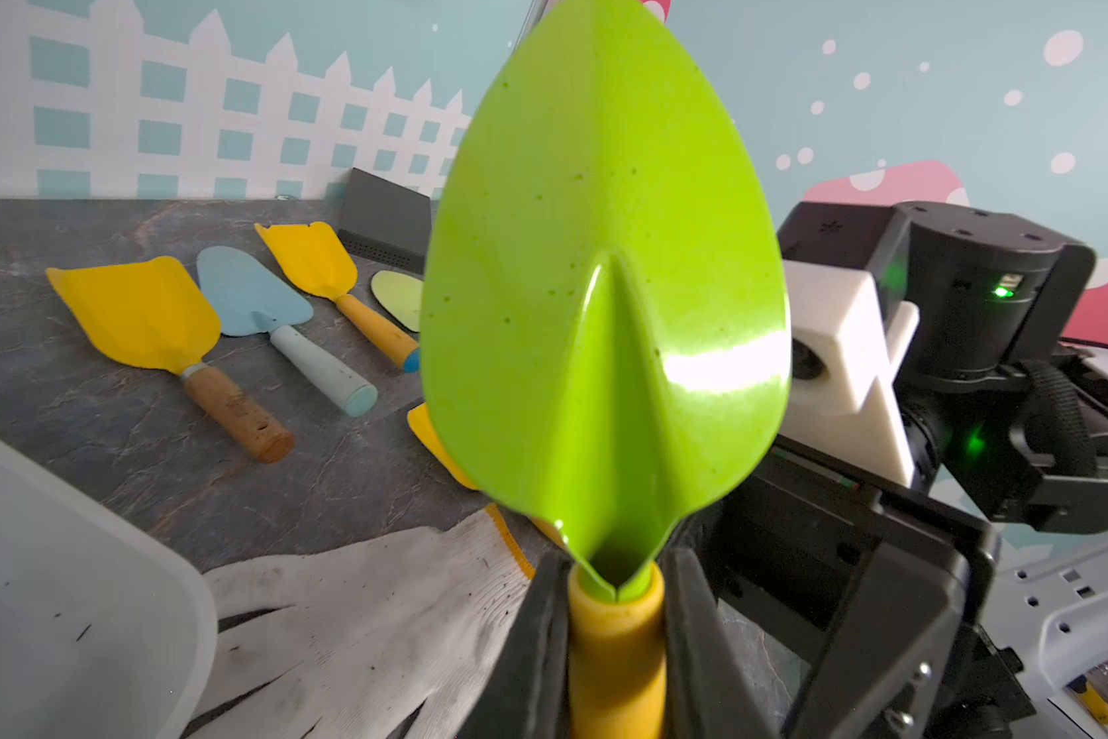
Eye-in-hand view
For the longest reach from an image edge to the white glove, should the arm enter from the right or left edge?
right

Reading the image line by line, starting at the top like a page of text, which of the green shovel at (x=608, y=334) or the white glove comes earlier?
the green shovel

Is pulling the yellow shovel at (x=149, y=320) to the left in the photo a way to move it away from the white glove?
yes

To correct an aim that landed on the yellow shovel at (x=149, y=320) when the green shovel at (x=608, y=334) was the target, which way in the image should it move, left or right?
right

